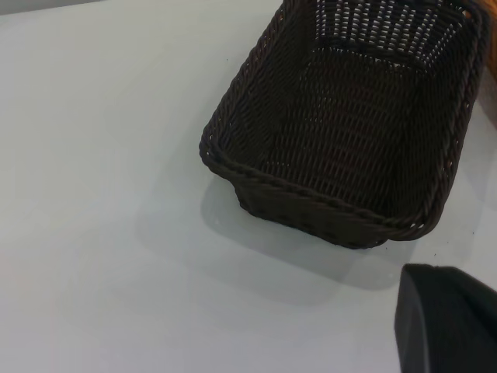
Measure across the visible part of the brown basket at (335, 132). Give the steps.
Physical span ≈ 20.4 cm
Edges: (234, 79), (464, 138)
Apparent span = √((464 - 234)² + (138 - 79)²) = 237 px
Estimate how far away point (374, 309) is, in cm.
42.2
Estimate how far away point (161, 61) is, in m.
0.601
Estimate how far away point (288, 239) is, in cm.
46.1
